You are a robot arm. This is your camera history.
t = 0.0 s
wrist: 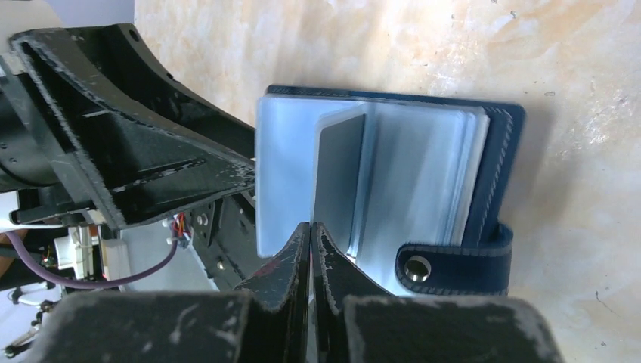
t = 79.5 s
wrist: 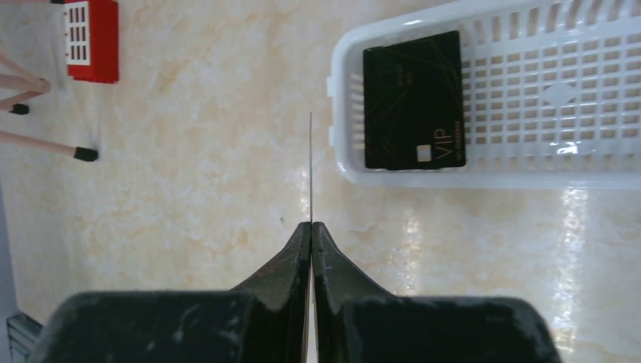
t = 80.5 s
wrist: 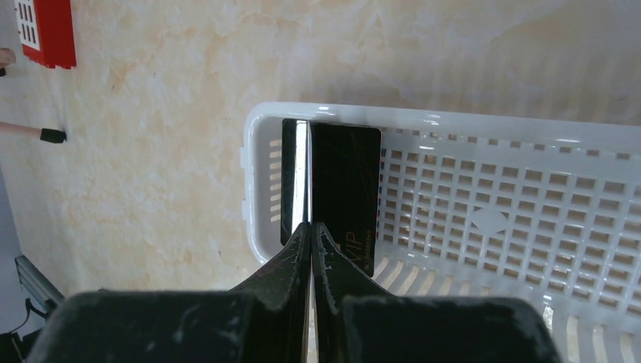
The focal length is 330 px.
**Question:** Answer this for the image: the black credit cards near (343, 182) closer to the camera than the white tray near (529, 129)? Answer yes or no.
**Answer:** No.

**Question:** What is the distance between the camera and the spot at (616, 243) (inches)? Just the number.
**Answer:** 5.4

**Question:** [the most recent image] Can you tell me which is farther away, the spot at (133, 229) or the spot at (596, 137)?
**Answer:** spot at (133, 229)

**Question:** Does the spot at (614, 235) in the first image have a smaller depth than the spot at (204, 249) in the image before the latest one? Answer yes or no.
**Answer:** Yes.

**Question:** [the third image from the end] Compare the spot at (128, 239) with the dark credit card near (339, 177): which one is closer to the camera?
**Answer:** dark credit card near (339, 177)

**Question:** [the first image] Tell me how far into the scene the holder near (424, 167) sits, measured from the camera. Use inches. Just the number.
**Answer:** 6.0

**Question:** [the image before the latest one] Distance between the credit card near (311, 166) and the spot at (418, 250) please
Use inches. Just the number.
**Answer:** 4.6

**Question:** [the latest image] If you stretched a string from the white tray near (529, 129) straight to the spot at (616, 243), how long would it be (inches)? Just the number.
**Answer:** 2.9

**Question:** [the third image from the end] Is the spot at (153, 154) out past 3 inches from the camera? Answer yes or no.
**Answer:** Yes.

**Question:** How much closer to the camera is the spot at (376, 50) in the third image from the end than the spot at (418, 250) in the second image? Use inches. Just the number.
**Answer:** 3.0

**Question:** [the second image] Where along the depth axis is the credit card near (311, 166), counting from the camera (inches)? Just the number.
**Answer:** 11.7

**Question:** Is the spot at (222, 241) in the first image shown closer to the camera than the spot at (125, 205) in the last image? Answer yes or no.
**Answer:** Yes.

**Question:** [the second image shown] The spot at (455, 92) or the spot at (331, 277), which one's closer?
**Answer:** spot at (331, 277)

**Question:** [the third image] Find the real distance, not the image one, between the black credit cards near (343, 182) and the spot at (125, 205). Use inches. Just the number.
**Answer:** 13.4

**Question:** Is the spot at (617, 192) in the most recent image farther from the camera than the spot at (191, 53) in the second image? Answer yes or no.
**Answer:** No.

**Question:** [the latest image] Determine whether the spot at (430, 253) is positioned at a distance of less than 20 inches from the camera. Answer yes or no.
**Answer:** Yes.

